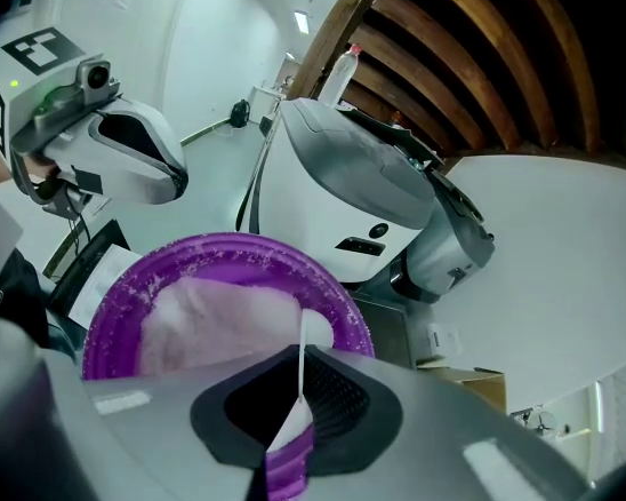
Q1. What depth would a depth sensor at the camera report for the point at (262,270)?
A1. 142 millimetres.

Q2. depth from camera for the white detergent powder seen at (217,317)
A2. 128 millimetres.

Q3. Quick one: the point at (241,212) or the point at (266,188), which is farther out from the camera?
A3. The point at (241,212).

